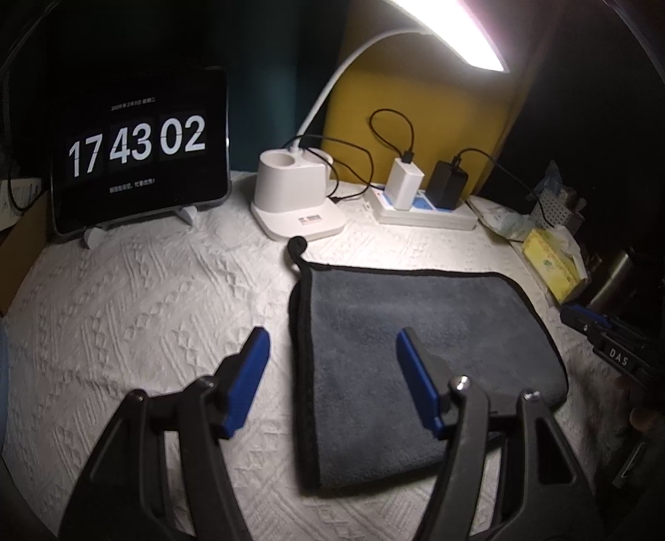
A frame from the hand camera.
Prompt: Between the grey towel at 374,340 and the white textured tablecloth at 145,312, how far is it?
Response: 7.8 inches

Prompt: Okay, the grey towel at 374,340 versus point 177,404: which one's closer to the camera?
Response: point 177,404

Prompt: Tell me which of point 378,157 and the white textured tablecloth at 145,312 sits nearer to the lens.
Response: the white textured tablecloth at 145,312

Prompt: Distance of point 230,86 from camera < 6 inches? Reply YES or NO.
Response: NO

